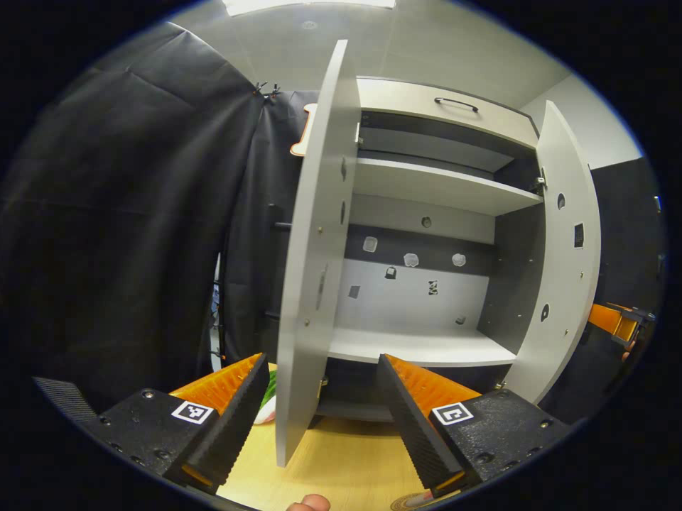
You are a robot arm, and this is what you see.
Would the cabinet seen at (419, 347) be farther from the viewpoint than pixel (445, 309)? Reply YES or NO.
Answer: NO.
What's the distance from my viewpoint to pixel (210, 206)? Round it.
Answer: 64 cm.
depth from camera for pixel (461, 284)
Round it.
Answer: 65 cm.
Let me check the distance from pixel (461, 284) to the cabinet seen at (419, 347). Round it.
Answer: 29 cm.
